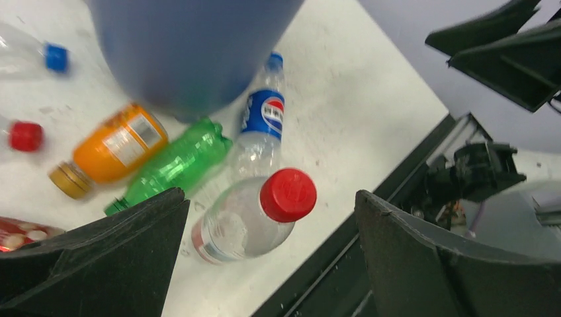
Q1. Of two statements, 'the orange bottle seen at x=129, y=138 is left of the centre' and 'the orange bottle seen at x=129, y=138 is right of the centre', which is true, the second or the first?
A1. The first

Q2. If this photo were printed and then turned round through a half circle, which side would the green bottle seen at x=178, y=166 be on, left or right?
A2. Right

